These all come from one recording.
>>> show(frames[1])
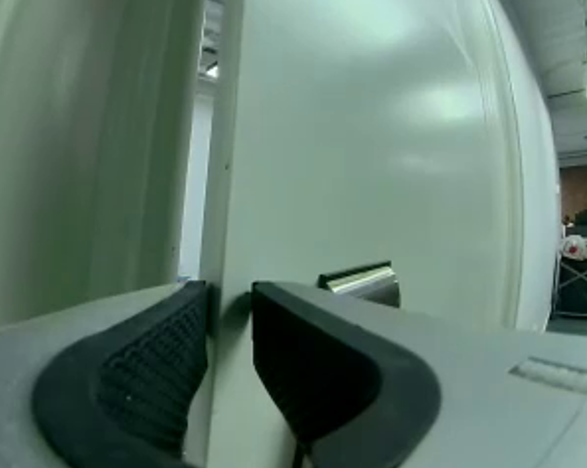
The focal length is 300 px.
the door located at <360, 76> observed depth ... 6.3 in
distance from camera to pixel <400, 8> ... 8.3 in
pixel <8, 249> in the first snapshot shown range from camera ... 3.6 in
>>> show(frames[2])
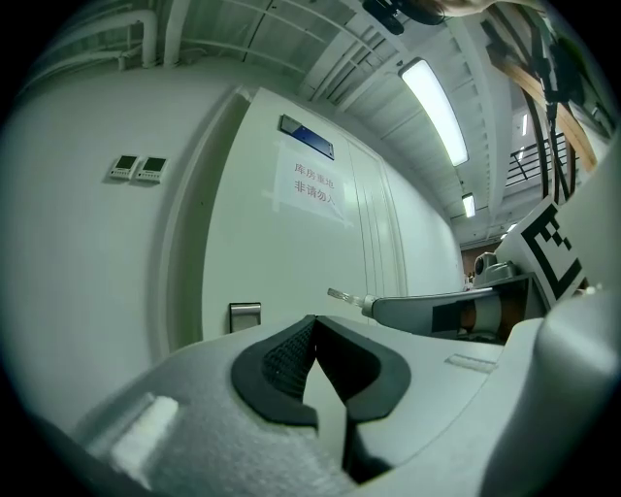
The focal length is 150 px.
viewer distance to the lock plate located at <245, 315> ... 11.3 in
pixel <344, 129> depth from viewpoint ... 31.1 in
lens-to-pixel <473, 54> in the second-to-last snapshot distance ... 17.7 in
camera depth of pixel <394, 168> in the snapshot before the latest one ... 7.8 in
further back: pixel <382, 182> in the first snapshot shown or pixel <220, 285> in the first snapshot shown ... Pixel <382, 182> in the first snapshot shown
